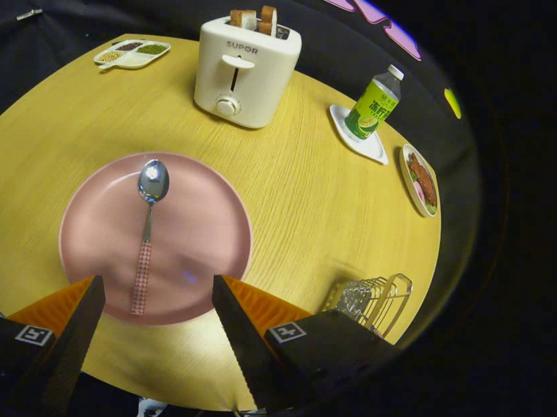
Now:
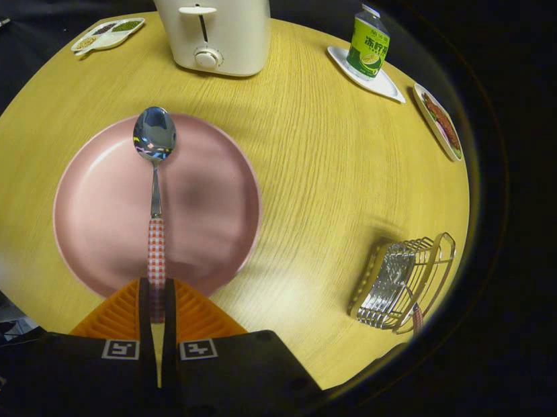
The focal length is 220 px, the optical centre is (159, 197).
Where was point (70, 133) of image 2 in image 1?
[82, 147]
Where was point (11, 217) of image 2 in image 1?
[3, 217]
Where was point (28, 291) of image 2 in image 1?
[10, 294]
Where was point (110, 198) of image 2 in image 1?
[116, 219]
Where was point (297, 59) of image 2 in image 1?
[300, 116]
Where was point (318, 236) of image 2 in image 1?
[289, 272]
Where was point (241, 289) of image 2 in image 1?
hidden
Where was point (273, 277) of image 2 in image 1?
hidden
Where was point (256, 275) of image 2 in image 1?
hidden
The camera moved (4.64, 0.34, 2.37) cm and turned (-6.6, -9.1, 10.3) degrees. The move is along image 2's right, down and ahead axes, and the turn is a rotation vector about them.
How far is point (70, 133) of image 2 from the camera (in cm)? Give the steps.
Match in image 1: (82, 147)
Lens distortion: too large to triangulate
Depth by eye ≈ 29.3 cm
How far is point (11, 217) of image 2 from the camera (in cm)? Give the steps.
Match in image 1: (3, 217)
Lens distortion: too large to triangulate
Depth by eye ≈ 27.9 cm
